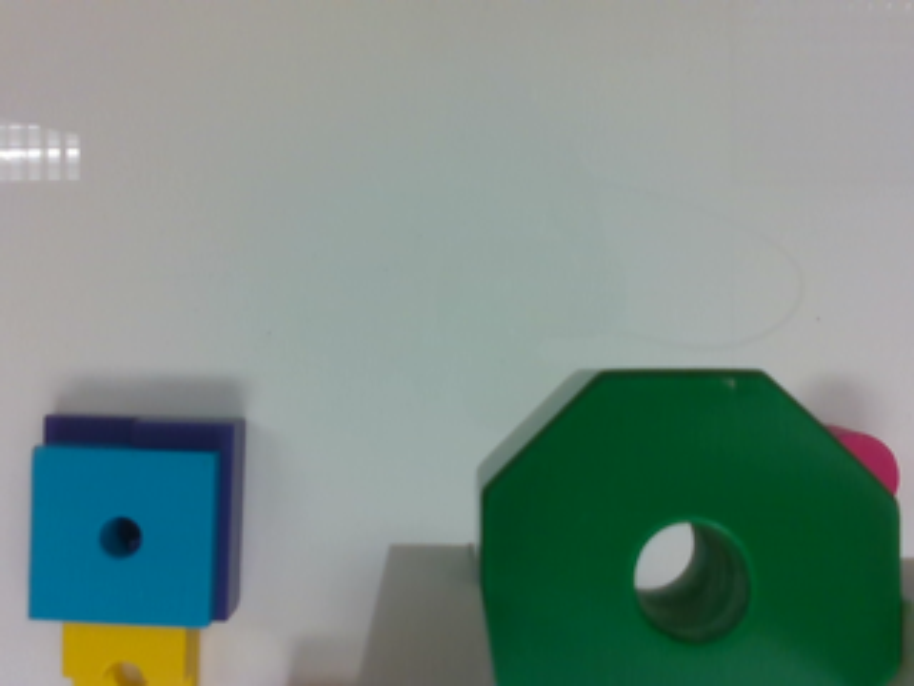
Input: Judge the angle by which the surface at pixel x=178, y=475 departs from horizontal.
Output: 1 degree
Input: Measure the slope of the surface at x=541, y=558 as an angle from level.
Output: 1 degree
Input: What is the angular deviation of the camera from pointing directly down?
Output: 1 degree
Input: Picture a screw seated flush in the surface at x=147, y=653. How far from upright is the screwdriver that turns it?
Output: 5 degrees
